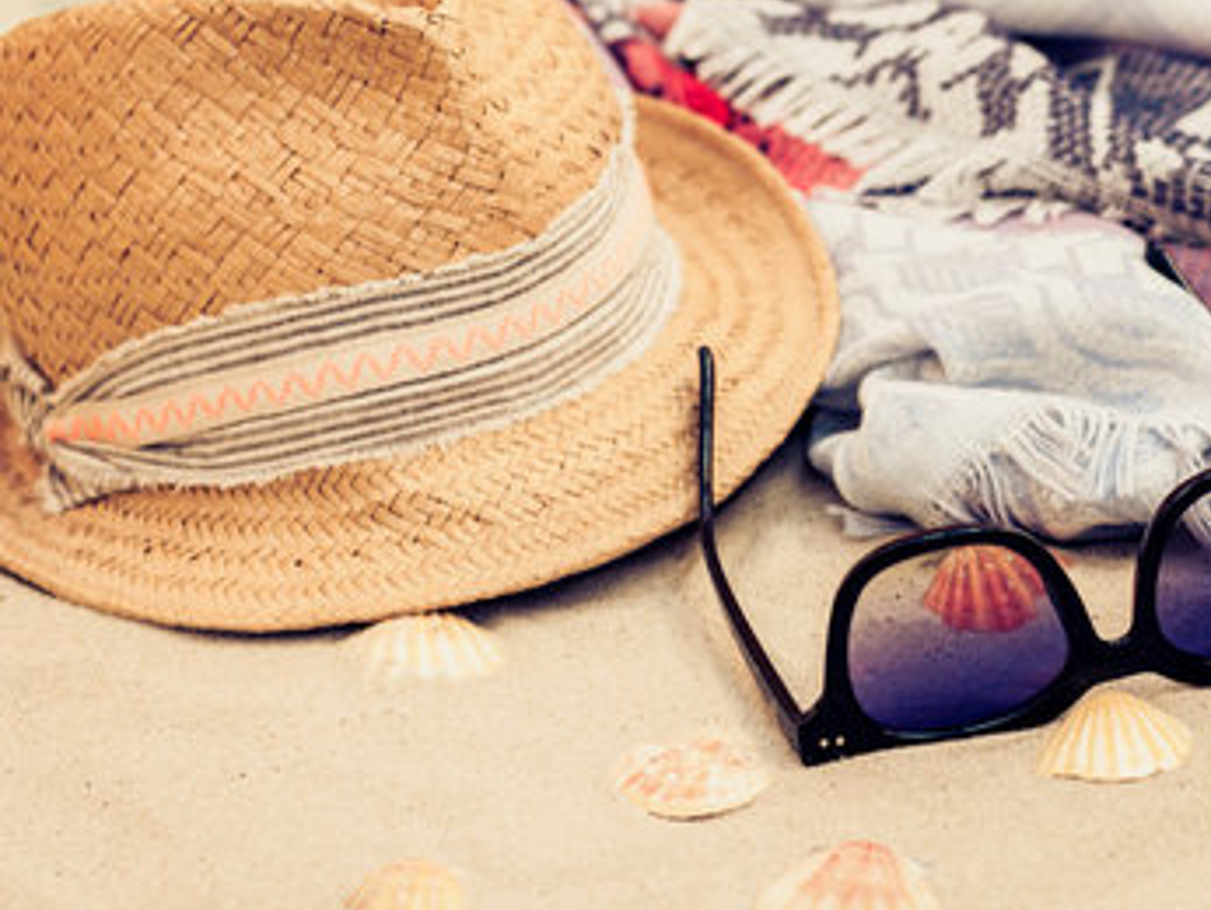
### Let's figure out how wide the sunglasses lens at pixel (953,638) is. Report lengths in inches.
1.9 inches

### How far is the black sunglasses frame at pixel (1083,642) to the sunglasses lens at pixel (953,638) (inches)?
1.1 inches

